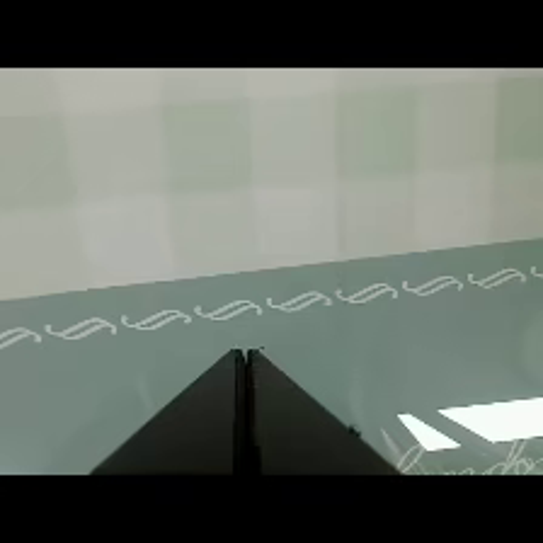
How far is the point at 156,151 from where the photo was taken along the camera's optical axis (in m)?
0.26

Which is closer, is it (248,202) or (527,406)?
(248,202)

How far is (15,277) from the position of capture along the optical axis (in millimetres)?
265

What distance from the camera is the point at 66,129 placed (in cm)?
25.0

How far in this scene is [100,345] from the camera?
0.28 metres

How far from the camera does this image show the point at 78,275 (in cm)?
26.9

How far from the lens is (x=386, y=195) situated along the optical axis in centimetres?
28.2

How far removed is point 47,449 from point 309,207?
0.18 metres

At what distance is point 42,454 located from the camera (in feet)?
0.95

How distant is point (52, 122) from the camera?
0.25 meters

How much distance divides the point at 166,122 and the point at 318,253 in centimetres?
9.5

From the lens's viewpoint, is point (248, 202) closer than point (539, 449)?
Yes

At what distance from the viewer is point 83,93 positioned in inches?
9.72

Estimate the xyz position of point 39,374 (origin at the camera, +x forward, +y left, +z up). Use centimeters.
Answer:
(27.9, 10.2, -4.5)

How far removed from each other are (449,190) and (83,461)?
228mm

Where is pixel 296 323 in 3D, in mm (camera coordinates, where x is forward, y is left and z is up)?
(293, -22, -22)

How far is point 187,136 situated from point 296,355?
0.12m

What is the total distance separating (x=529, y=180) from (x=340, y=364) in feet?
0.44

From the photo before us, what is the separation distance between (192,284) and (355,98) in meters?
0.12

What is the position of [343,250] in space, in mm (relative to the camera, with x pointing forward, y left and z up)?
(287, -44, 15)
